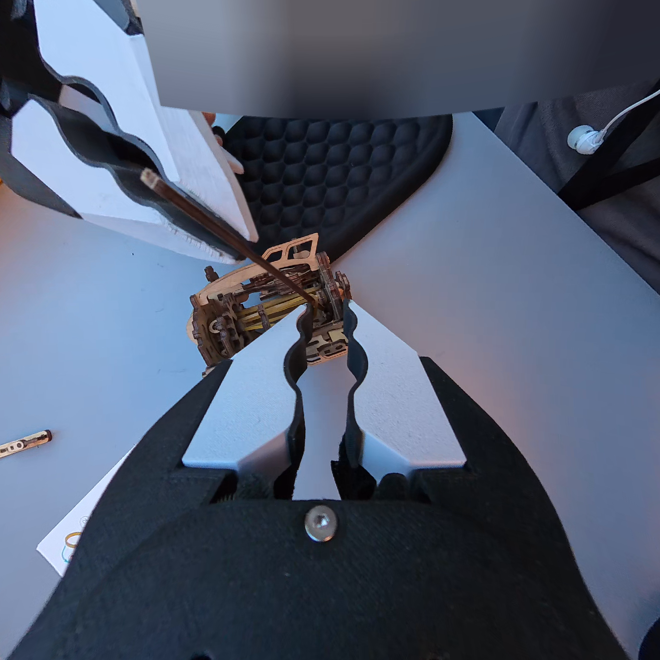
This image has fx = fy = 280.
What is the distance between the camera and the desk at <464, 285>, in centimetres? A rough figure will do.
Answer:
about 21 centimetres
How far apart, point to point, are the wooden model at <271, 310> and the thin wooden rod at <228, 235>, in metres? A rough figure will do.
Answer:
about 0.08 metres
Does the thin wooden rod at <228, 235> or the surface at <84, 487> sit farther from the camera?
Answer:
the surface at <84, 487>
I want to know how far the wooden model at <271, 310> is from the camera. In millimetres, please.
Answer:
about 160 millimetres
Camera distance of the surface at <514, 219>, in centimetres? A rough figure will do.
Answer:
about 20 centimetres
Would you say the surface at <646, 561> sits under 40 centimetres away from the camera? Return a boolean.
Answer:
true
